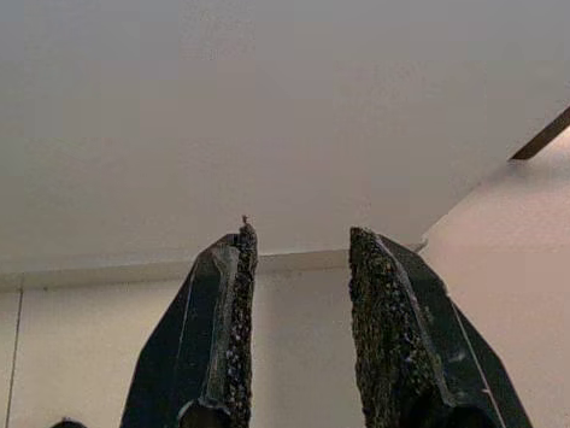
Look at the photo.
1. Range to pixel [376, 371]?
9 cm
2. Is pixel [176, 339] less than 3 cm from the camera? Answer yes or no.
no
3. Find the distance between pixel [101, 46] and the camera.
29 cm
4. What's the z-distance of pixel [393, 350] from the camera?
8 cm
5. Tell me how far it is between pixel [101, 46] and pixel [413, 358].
28 cm
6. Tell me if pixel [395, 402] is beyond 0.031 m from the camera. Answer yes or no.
yes
